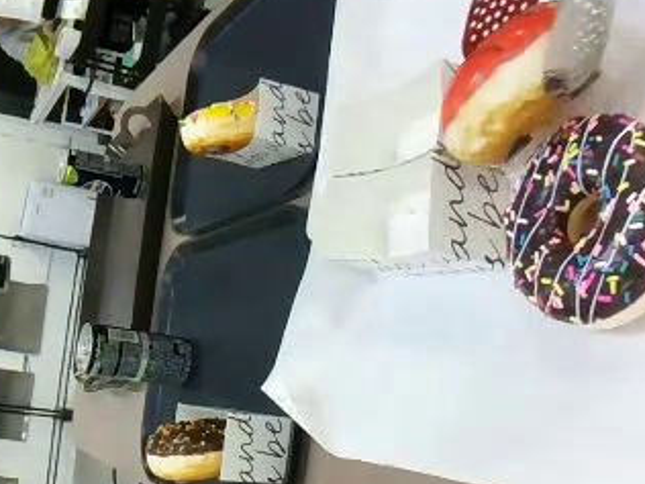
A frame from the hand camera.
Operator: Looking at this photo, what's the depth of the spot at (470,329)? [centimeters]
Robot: 39.9cm
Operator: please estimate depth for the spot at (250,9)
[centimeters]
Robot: 75.9cm
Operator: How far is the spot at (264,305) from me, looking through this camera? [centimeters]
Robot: 63.1cm
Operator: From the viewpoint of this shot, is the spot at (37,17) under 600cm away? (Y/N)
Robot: Y
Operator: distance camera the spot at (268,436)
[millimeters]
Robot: 542mm
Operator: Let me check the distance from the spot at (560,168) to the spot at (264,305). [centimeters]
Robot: 35.3cm
